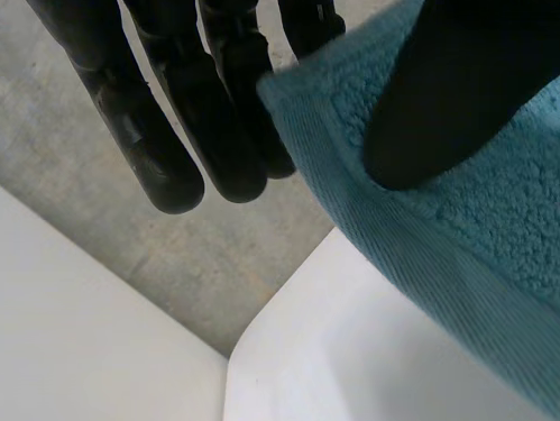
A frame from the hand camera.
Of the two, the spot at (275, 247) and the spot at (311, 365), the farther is the spot at (275, 247).
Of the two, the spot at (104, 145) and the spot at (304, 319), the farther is the spot at (104, 145).
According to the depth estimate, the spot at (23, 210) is 50.1 centimetres from the camera.
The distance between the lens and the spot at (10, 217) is 48.0 centimetres.
